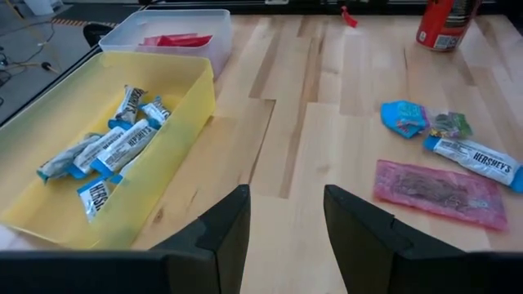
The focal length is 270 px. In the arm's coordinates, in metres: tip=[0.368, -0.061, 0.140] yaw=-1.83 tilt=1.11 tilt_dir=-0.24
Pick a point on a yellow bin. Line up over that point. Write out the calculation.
Yellow bin: at (192, 97)
Spot straight below the gripper: below the image
Error right in the image ≈ -0.097 m
Error up in the image ≈ 0.190 m
Image right, in the arm's axes = (cos(yaw), sin(yaw)) = (cos(-1.83), sin(-1.83)) = (-0.256, -0.967)
Image up, in the arm's axes = (-sin(yaw), cos(yaw)) = (0.967, -0.256)
Move = error right × image right + error up × image up = -0.097 × (-0.256, -0.967) + 0.190 × (0.967, -0.256) = (0.209, 0.045) m
Target = tip + move = (0.368, -0.061) + (0.209, 0.045) = (0.577, -0.016) m
Distance to move = √(0.209² + 0.045²) = 0.214 m
Already lined up (within 0.02 m)? 0.214 ≥ 0.02, so no
